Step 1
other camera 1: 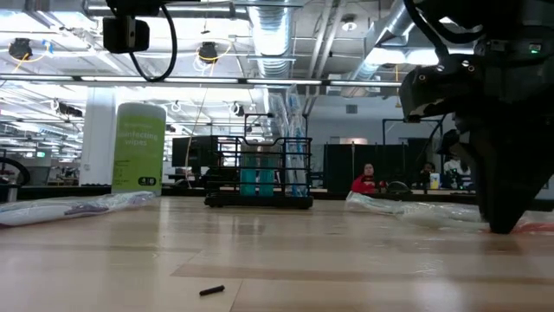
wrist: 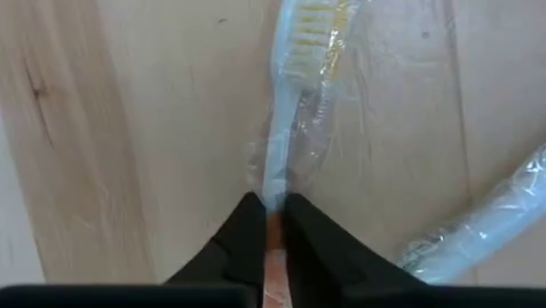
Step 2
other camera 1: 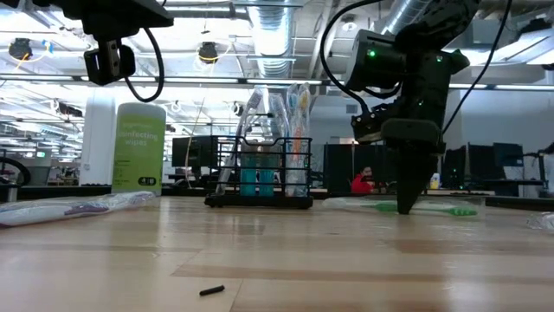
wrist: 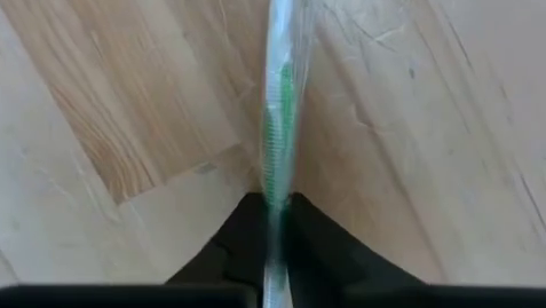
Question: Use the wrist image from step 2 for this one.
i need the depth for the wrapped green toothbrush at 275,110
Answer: 10.0 centimeters.

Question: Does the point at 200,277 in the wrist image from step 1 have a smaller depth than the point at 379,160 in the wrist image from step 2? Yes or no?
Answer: Yes.

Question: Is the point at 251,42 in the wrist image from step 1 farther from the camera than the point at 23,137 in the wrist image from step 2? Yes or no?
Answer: No.

